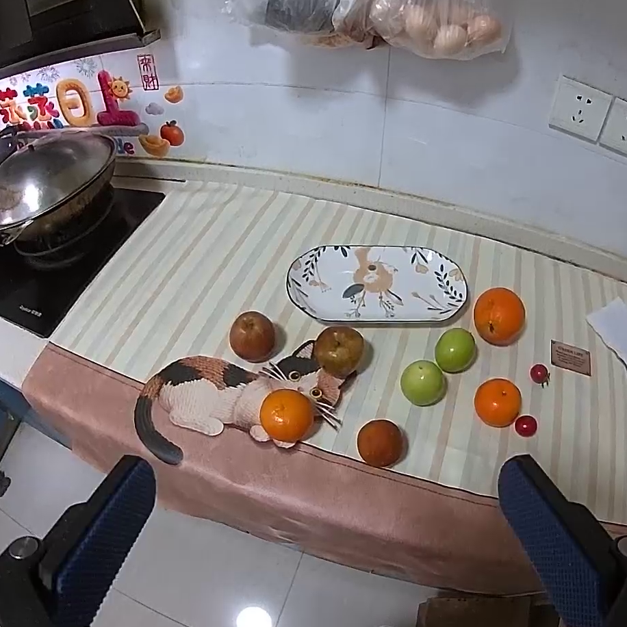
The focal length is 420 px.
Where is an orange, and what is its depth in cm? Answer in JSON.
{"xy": [498, 400], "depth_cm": 49.4}
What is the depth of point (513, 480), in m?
0.102
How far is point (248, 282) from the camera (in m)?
0.671
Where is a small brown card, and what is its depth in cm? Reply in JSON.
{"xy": [567, 356], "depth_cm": 58.1}
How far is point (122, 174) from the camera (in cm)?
88.9
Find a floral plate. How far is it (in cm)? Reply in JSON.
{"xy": [339, 283], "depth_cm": 65.8}
